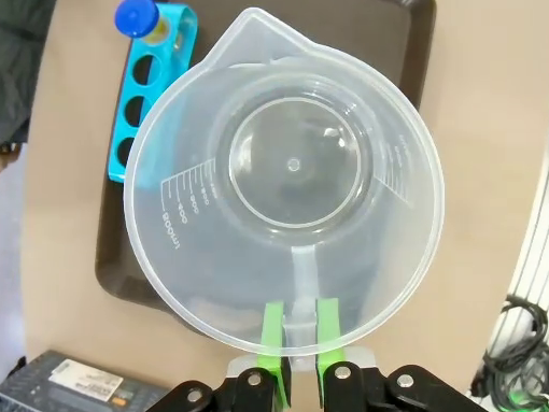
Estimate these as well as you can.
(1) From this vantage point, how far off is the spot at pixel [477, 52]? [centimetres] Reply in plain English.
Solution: The camera is separated from the spot at pixel [477, 52] by 36.4 cm.
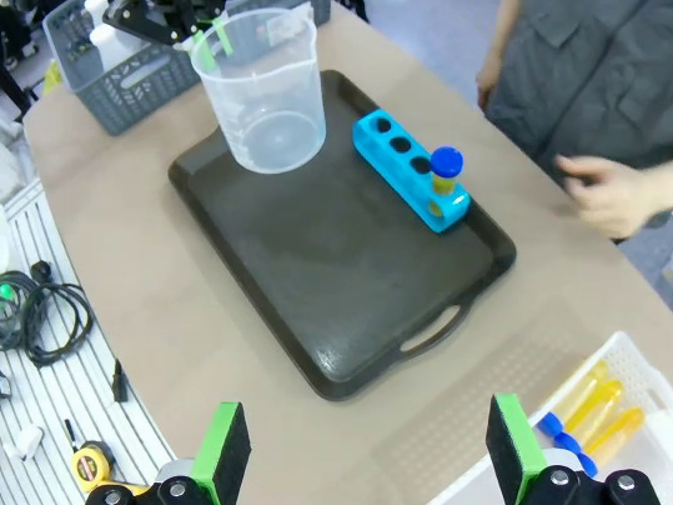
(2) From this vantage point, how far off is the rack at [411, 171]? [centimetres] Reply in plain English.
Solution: The camera is separated from the rack at [411, 171] by 51.5 cm.
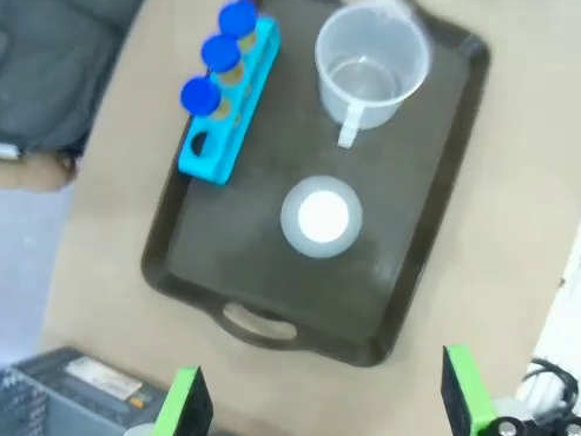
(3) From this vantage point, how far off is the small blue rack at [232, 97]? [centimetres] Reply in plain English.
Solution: The camera is separated from the small blue rack at [232, 97] by 40.5 cm.
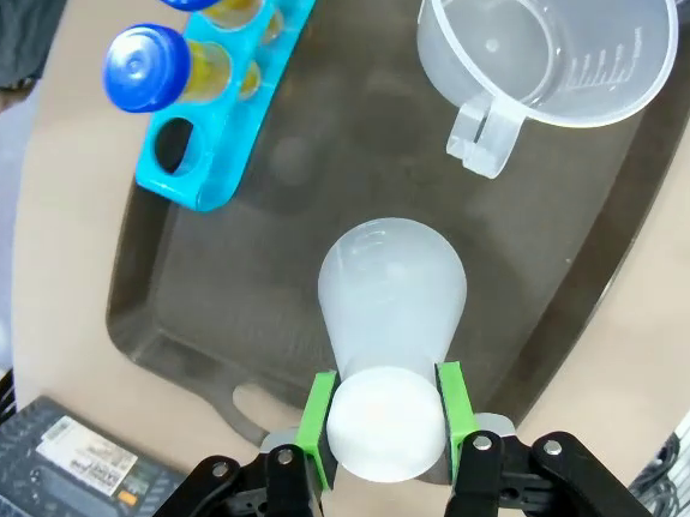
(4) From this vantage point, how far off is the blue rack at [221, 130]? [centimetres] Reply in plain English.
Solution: The camera is separated from the blue rack at [221, 130] by 19.6 cm.
